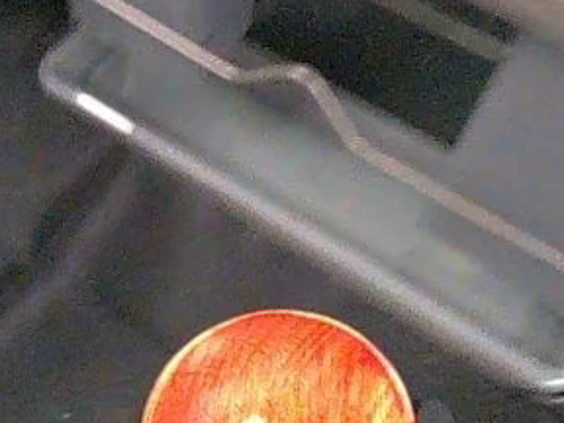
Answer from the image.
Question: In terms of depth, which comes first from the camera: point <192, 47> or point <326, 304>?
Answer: point <192, 47>

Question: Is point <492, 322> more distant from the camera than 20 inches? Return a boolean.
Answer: false

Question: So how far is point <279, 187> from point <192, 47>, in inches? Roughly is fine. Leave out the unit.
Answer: 3

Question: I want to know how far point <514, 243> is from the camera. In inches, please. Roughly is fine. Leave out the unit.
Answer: 9

